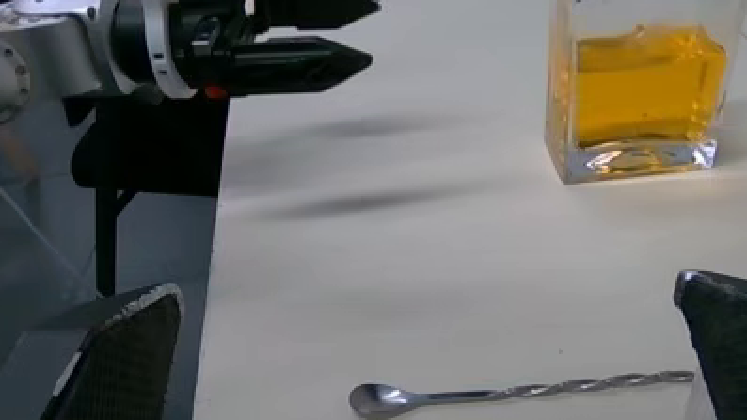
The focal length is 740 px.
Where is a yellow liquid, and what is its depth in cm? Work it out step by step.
Pixel: (648, 85)
Endpoints: (551, 97), (721, 77)
Span in the image = √((721 − 551)² + (97 − 77)²) = 171 px
True span ≈ 8.8 cm
Distance from the camera = focal length × true span / span in the image = 740 × 8.8 / 171 = 38.1 cm
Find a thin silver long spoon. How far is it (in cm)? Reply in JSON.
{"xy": [375, 402], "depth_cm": 32.1}
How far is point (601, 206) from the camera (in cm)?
41.1
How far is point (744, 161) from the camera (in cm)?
43.0
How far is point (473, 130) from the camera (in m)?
0.480
